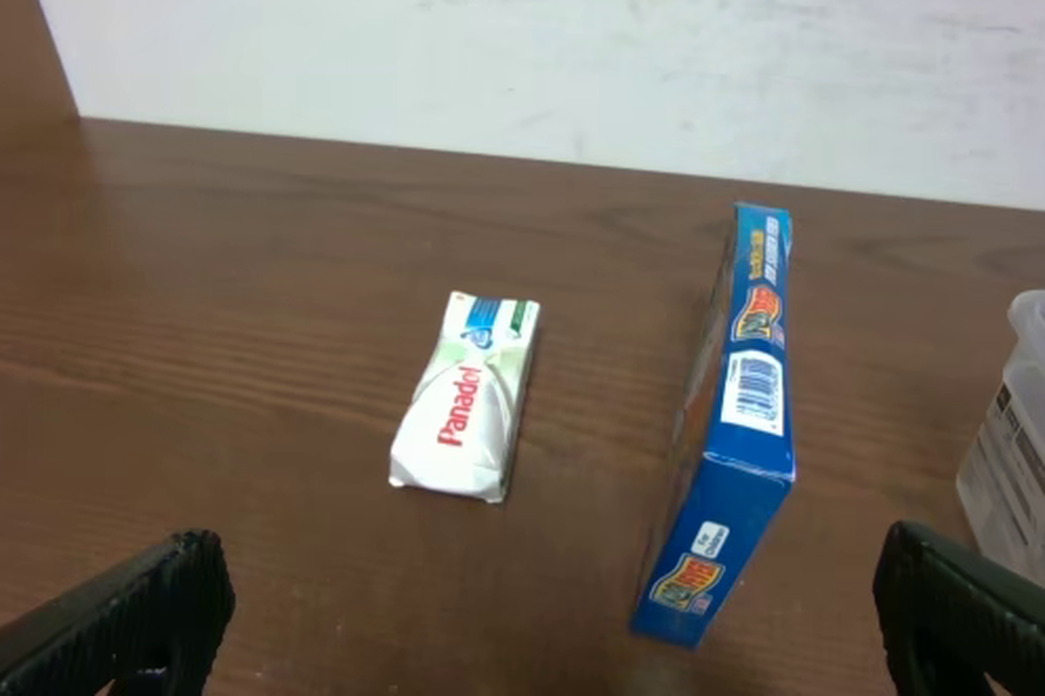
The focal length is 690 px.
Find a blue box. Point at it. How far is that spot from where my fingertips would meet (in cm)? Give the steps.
Where the fingertips would meet: at (529, 559), depth ~ 9.5 cm
Blue box: at (730, 461), depth ~ 19.1 cm
Ahead = object depth - fingertip depth = 19.1 - 9.5 = 9.6 cm
Right of the fingertips ~ 5.5 cm
Down from the fingertips ~ 0.6 cm
Straight-line distance = sqrt(ahead**2 + right**2 + down**2) = sqrt(9.6**2 + 5.5**2 + 0.6**2) = 11.1 cm
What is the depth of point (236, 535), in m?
0.284
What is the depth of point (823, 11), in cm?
50.3
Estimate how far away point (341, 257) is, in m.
0.467
